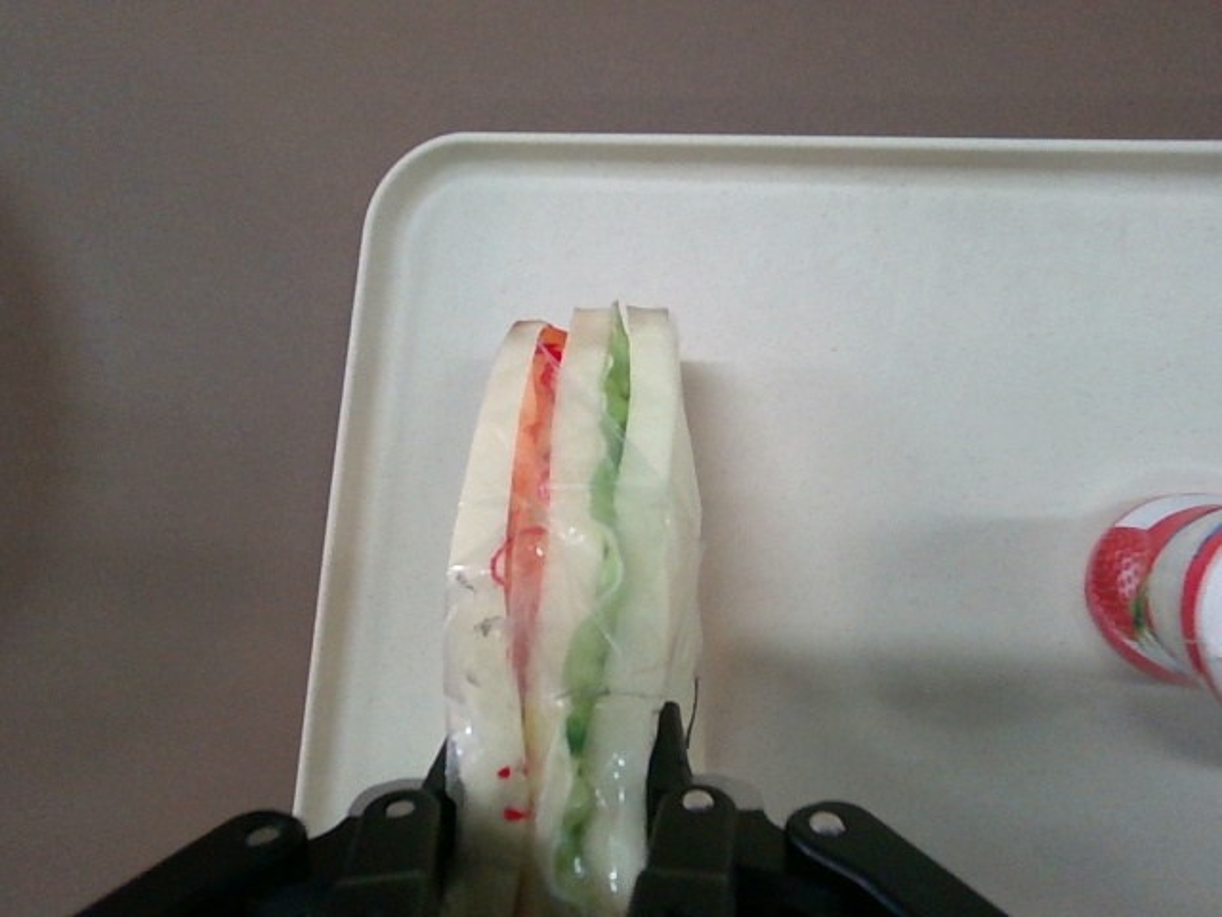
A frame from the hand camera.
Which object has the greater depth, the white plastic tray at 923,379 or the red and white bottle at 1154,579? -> the white plastic tray
